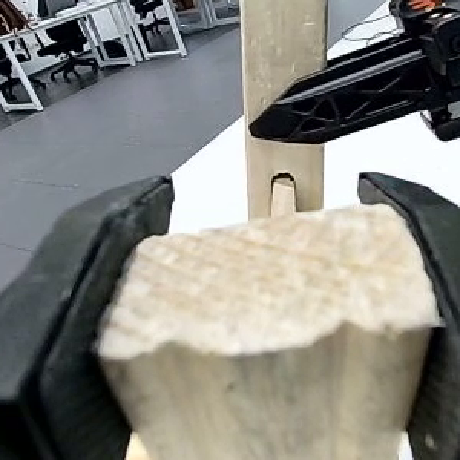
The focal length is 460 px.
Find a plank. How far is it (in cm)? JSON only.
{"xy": [258, 339], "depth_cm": 5.8}
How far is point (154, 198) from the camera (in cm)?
8.2
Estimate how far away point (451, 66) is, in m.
0.178
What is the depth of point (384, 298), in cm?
6.1
